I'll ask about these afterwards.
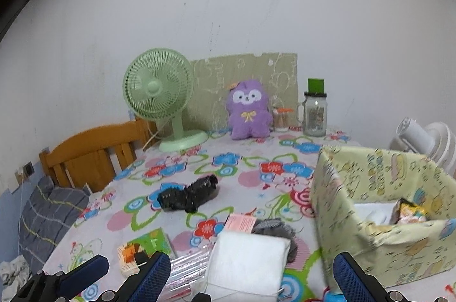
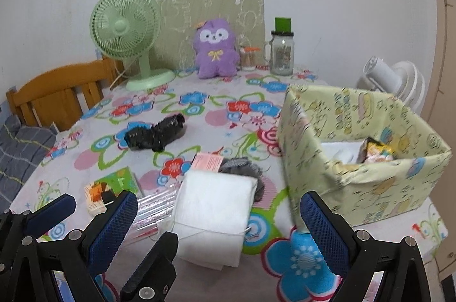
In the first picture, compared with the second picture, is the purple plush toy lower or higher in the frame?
Lower.

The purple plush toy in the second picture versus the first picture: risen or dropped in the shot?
Risen.

